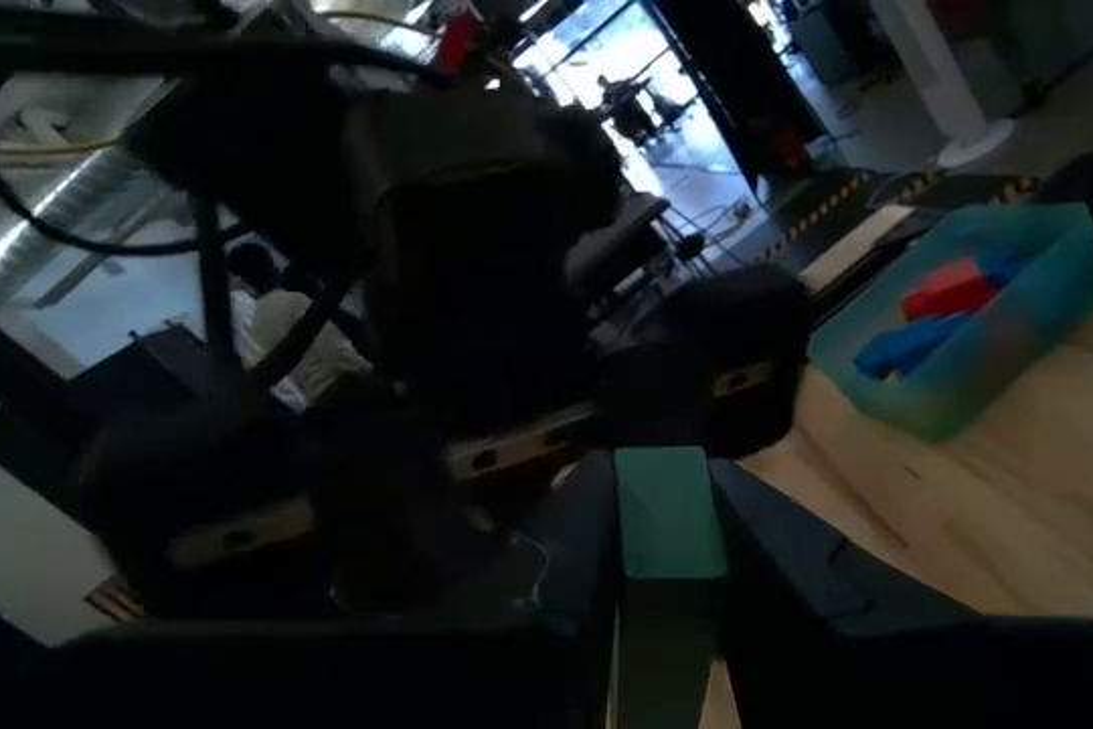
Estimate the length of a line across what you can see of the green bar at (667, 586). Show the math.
True size ≈ 1.3 cm
Endpoints: (624, 586), (723, 588)
Size in pixels = √((723 − 624)² + (588 − 586)²) = 99 px
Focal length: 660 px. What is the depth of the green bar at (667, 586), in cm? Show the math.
Depth = focal length × true size / size in pixels = 660 × 1.3 / 99 = 8.7 cm
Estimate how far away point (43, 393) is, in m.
0.548
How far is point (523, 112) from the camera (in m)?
0.163
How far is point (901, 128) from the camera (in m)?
3.313
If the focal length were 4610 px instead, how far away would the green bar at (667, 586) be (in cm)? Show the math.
Depth = focal length × true size / size in pixels = 4610 × 1.3 / 99 = 60.5 cm
